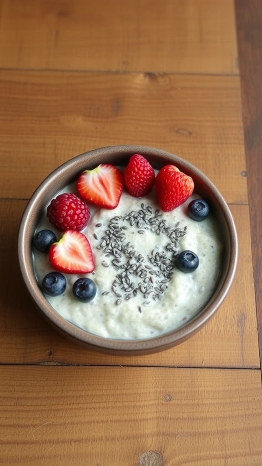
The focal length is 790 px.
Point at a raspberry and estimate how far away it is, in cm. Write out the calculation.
Position in the image: (68, 212)
Opposite edges: (47, 207), (89, 218)
Size in the image = √((89 - 47)² + (218 - 207)²) = 43 px
Physical size ≈ 2.8 cm
Distance from the camera = focal length × physical size / size in the image = 790 × 2.8 / 43 = 51.4 cm
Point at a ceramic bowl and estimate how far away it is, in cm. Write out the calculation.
Position in the image: (123, 158)
Opposite edges: (27, 205), (227, 292)
Size in the image = √((227 - 27)² + (292 - 205)²) = 218 px
Physical size ≈ 14.3 cm
Distance from the camera = focal length × physical size / size in the image = 790 × 14.3 / 218 = 51.8 cm
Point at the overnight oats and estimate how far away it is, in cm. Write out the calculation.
Position in the image: (128, 250)
Opposite edges: (34, 260), (221, 242)
Size in the image = √((221 - 34)² + (260 - 242)²) = 188 px
Physical size ≈ 12.4 cm
Distance from the camera = focal length × physical size / size in the image = 790 × 12.4 / 188 = 52.1 cm
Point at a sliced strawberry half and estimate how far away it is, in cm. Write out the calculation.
Position in the image: (101, 186)
Opposite edges: (77, 184), (123, 187)
Size in the image = √((123 - 77)² + (187 - 184)²) = 46 px
Physical size ≈ 3.1 cm
Distance from the camera = focal length × physical size / size in the image = 790 × 3.1 / 46 = 53.2 cm
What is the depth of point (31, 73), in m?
0.634
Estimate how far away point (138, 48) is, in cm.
64.7
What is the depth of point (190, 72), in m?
0.642
